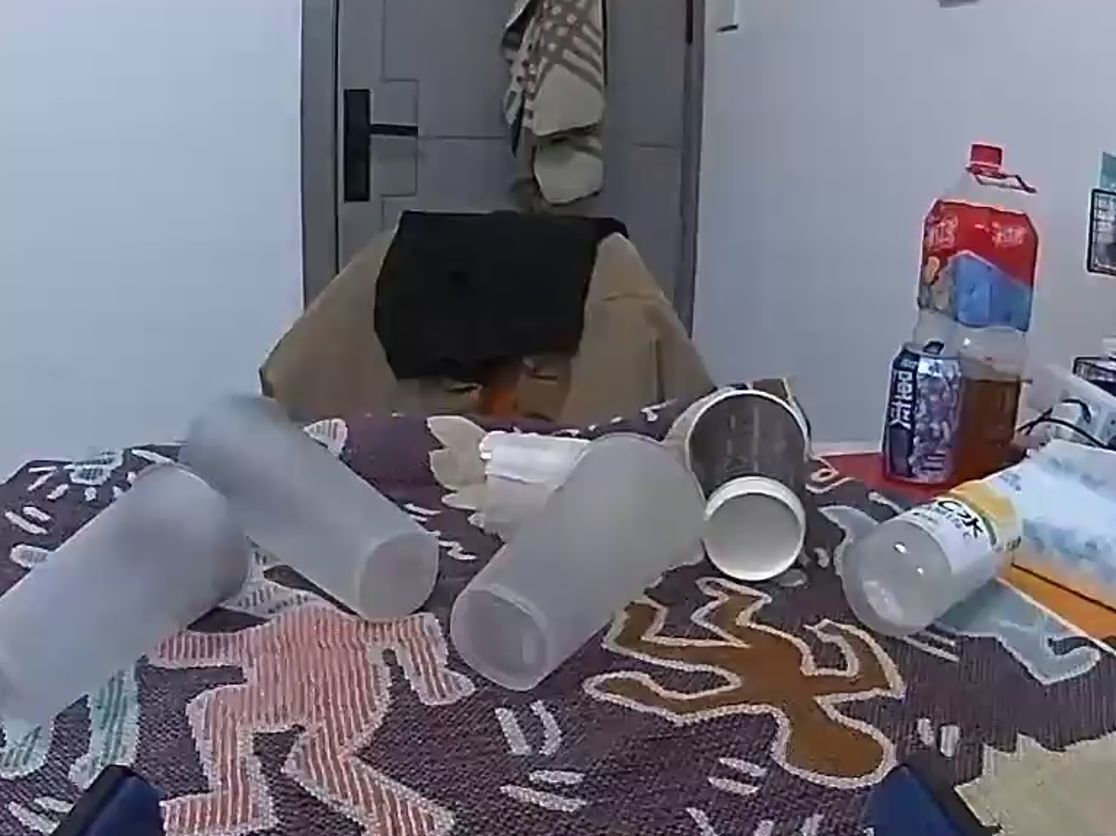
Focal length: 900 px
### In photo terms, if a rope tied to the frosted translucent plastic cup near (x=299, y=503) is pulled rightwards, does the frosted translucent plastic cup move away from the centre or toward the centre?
Toward the centre.

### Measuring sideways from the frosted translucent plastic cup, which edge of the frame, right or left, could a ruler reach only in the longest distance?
Right.

